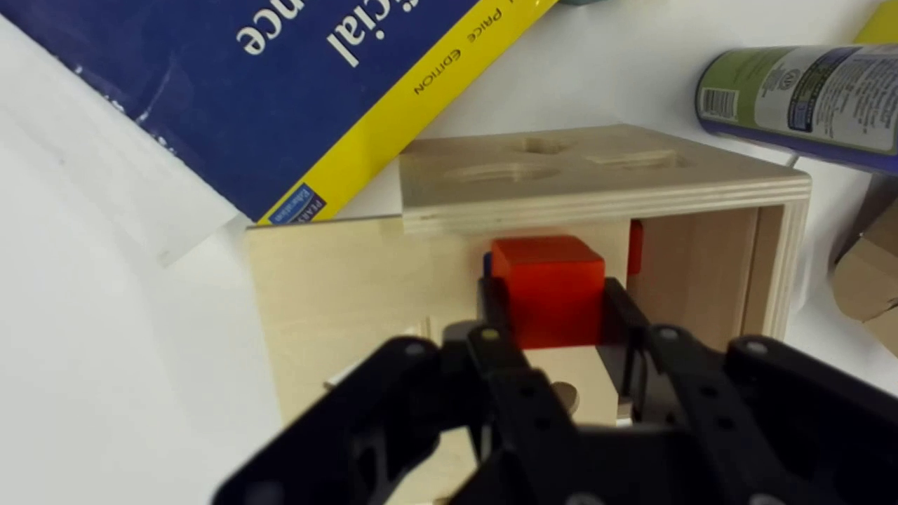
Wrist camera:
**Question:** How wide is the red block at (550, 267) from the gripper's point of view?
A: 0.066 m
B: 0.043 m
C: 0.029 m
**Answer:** C

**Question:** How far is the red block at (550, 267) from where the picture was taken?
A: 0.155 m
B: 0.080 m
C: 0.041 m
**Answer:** A

